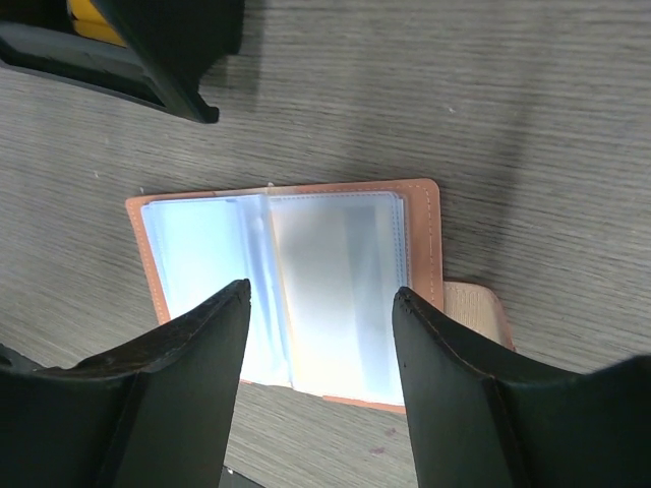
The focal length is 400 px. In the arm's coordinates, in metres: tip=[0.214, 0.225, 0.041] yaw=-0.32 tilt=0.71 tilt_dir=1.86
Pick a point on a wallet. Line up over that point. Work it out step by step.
Wallet: pixel (327, 253)
Where the gripper would land: (344, 270)
Gap right in the image ≈ -0.008 m
Gap up in the image ≈ 0.006 m
Image right, in the arm's axes = (cos(yaw), sin(yaw)) = (cos(-0.32), sin(-0.32)) = (0.949, -0.315)
Image up, in the arm's axes = (-sin(yaw), cos(yaw)) = (0.315, 0.949)
Move = gap right × image right + gap up × image up = -0.008 × (0.949, -0.315) + 0.006 × (0.315, 0.949) = (-0.006, 0.008) m
New position = tip + move = (0.214, 0.225) + (-0.006, 0.008) = (0.208, 0.233) m
Distance to move = √((-0.006)² + 0.008²) = 0.010 m
Lined up before the move (within 0.02 m)? 0.010 < 0.02, so yes
